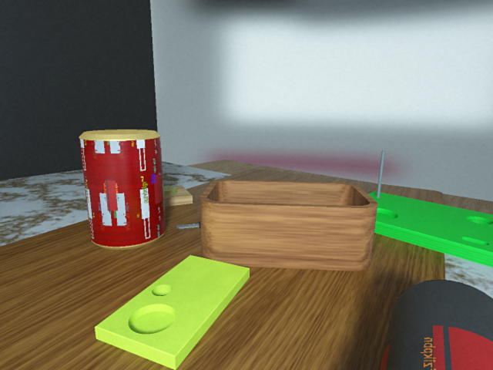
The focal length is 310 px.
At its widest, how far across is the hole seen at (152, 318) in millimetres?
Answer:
28mm
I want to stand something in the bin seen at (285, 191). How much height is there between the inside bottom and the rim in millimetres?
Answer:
50mm
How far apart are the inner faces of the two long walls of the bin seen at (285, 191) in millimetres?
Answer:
79mm
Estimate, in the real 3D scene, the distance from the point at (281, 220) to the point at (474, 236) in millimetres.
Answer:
204mm
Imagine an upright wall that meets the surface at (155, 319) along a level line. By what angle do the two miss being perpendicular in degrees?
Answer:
0 degrees
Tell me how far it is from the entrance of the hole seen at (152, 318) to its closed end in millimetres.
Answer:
5mm
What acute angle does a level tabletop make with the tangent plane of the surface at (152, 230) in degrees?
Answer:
90 degrees
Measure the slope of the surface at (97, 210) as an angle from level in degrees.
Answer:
90 degrees
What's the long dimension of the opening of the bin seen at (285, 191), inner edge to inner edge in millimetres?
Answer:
142mm
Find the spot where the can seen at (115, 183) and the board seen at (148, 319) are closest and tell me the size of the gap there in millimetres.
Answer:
58mm
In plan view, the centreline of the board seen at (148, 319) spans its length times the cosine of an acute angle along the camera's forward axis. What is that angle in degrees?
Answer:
23 degrees
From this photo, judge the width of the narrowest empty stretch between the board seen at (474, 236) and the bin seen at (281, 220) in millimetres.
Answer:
26mm
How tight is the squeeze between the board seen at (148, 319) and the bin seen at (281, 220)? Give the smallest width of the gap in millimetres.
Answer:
7mm
